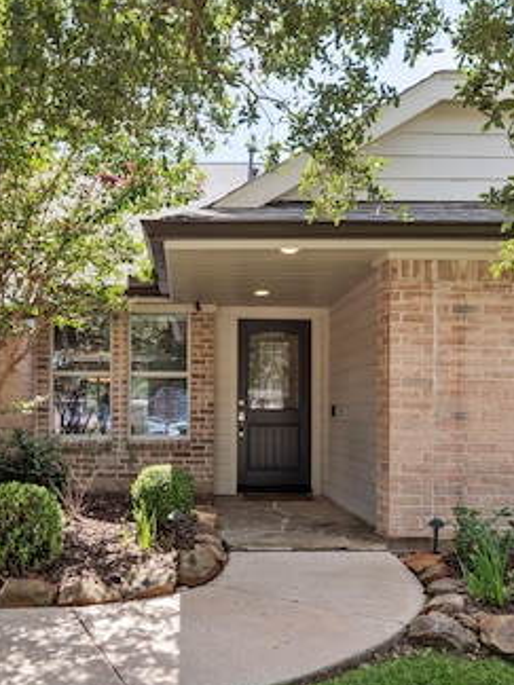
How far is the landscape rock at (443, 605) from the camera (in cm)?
426.8
